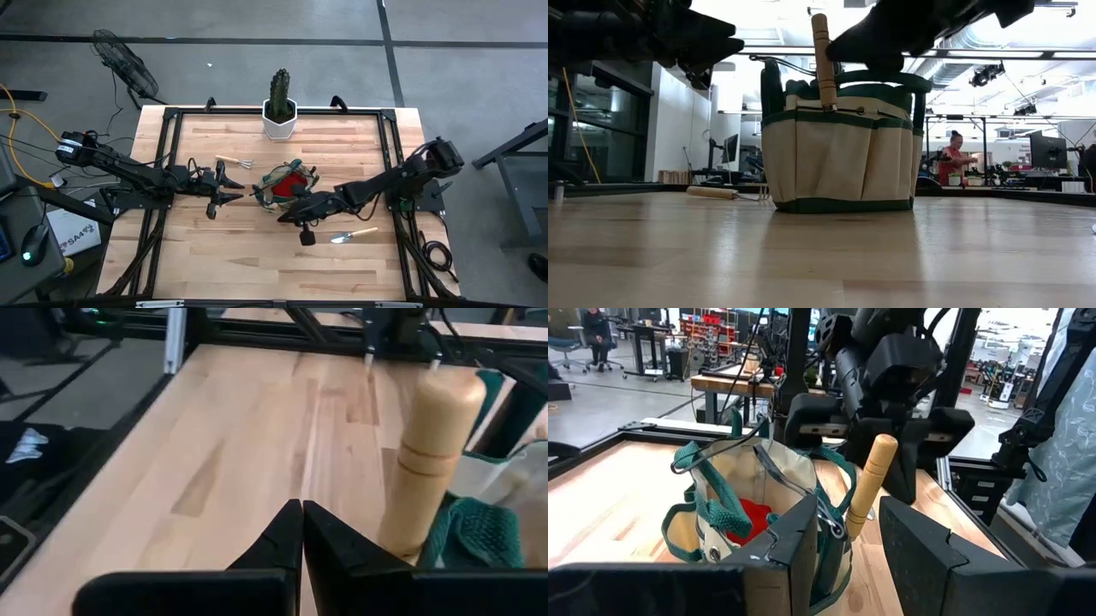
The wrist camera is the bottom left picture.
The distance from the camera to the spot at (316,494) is 11.4 in.
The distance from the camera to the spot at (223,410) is 15.2 in.
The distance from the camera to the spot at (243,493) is 11.5 in.
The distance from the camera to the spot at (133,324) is 21.0 in.
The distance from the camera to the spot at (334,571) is 2.6 in.
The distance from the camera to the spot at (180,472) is 12.2 in.
